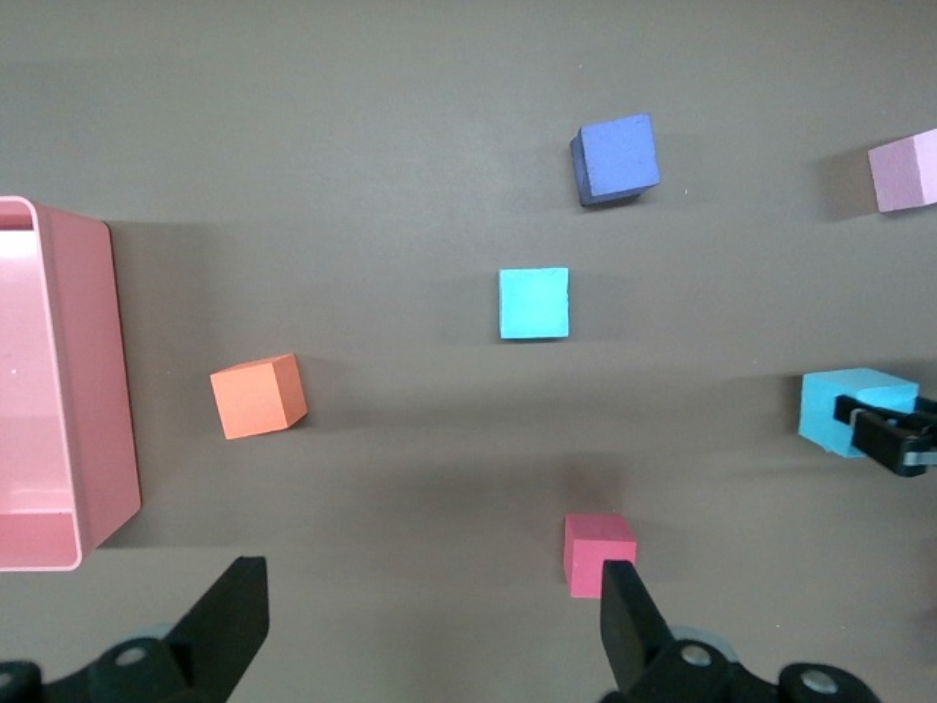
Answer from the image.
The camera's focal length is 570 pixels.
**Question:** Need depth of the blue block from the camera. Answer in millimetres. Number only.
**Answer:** 497

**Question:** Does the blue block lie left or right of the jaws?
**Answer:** right

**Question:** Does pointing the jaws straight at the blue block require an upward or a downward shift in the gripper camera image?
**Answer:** up

